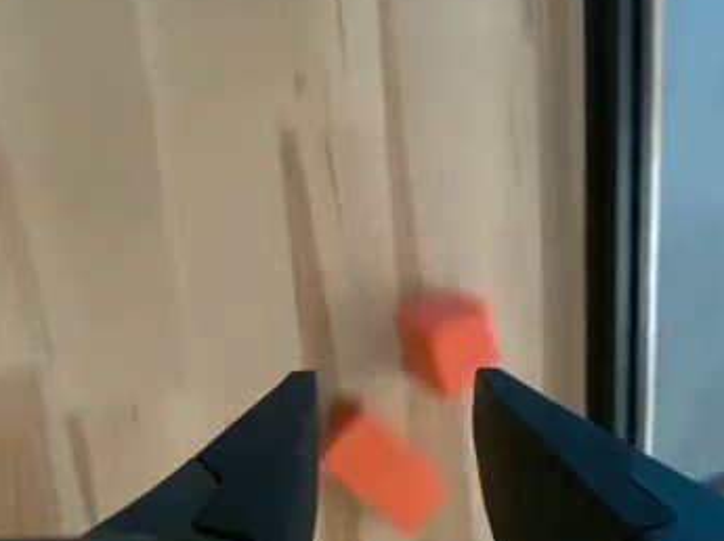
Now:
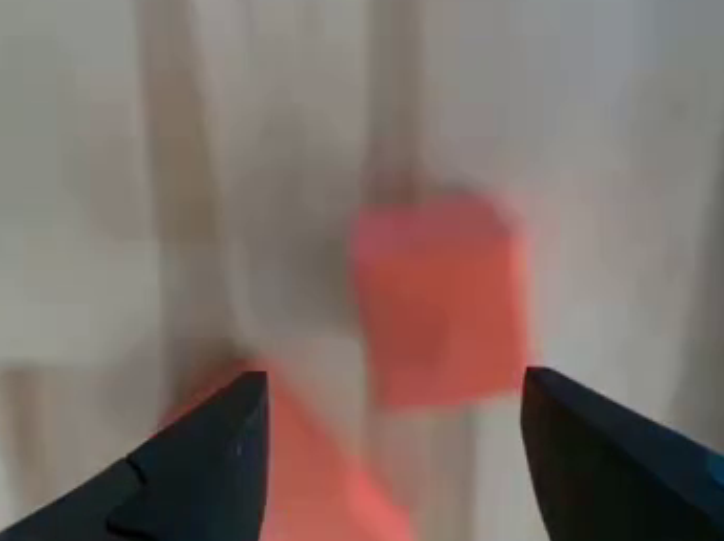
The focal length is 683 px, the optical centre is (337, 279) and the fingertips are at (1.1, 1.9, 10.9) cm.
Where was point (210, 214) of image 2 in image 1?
[326, 323]
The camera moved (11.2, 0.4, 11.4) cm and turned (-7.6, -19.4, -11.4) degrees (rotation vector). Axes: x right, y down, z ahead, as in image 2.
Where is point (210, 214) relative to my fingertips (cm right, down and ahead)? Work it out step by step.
Same point in image 1: (326, 323)
Lens distortion: small
With the camera's turn undone = (326, 323) rotated by (7.6, 19.4, 11.4) degrees = (564, 253)
Disparity in x = 564 - 210 = 354 px
Pixels from centre = 564 - 337 = 227 px
Depth = (focal length * move right - pixels from centre * move ahead) / disparity = (683 * 11.2 - 227 * 11.4) / 354 = (7649.6 - 2587.8) / 354 = 5061.8 / 354 = 14.3 cm
Right of the camera = (x - centre x) * depth / focal length = (210 - 337) * 14.3 / 683 = -2.7 cm
Down from the camera = (y - centre y) * depth / focal length = (214 - 279) * 14.3 / 683 = -1.4 cm
Offset = (right, down, depth) - fingertips = (-2.7, -1.4, 14.3) - (1.1, 1.9, 10.9) = (-3.8, -3.3, 3.4) cm
Between the fingers? no
